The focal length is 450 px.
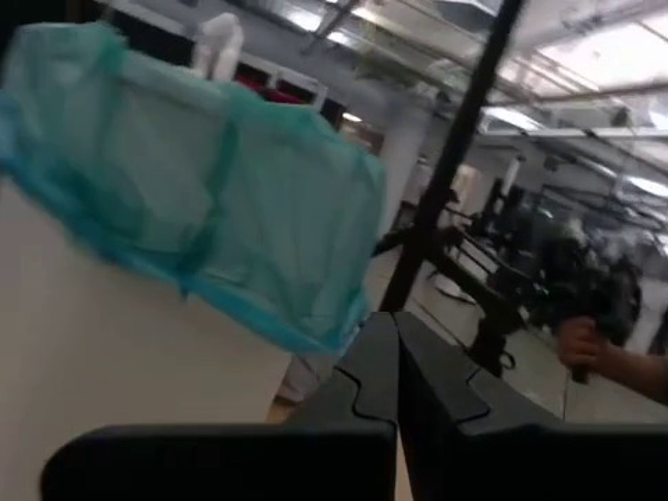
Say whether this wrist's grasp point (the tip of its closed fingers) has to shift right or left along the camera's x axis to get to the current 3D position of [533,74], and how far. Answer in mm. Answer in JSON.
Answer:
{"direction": "right", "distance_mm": 2162}

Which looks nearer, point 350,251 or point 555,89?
point 350,251

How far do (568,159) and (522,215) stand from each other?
81.4 cm

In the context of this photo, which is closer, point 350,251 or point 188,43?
point 350,251

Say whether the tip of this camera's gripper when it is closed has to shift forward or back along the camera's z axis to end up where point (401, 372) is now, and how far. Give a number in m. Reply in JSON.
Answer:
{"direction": "back", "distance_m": 0.029}

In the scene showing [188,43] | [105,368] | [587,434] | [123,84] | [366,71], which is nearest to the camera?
[587,434]

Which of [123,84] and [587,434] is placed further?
[123,84]

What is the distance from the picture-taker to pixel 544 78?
15.758 ft

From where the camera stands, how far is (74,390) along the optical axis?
0.822ft

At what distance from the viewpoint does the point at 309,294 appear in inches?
11.05

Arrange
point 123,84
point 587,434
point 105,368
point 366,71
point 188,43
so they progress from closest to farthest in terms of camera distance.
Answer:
point 587,434, point 123,84, point 105,368, point 188,43, point 366,71

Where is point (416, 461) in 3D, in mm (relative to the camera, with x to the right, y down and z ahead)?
(15, 38, 80)

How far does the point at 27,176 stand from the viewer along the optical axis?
8.53 inches

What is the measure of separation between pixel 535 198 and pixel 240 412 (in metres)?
5.568

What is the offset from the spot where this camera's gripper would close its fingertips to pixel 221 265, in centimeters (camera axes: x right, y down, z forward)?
(-7.6, -1.2, 13.8)

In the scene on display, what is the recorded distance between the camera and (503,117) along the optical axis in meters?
5.400

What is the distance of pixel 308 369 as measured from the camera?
0.547 meters

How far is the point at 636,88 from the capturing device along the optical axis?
4456mm

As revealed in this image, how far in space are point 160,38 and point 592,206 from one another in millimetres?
4866

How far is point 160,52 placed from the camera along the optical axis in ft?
14.148

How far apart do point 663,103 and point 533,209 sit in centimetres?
165.4

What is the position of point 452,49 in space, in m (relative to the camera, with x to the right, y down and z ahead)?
(1.233, -2.078, 4.598)

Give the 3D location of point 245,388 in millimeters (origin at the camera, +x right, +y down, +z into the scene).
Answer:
(-63, 100, 326)

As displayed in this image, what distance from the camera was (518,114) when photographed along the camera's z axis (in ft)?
17.440

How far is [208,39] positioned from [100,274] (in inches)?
113.21

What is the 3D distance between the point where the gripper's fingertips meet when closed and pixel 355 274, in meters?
0.192

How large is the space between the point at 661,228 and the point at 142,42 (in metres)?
5.625
